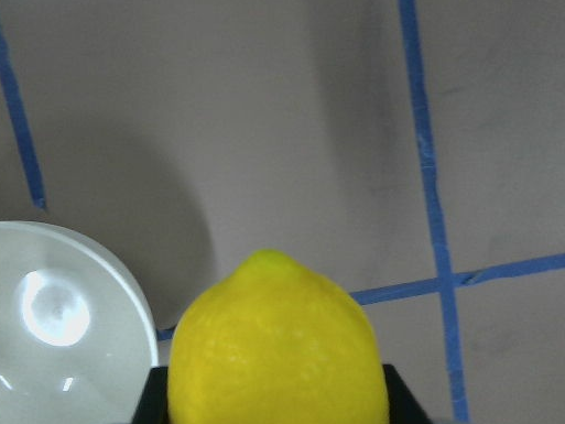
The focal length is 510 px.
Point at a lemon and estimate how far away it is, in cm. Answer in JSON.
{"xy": [278, 389], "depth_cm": 12.3}
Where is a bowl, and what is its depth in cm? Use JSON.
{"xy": [18, 339], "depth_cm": 33.8}
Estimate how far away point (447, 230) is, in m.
0.32
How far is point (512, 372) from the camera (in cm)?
34.1
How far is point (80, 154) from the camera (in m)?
0.32
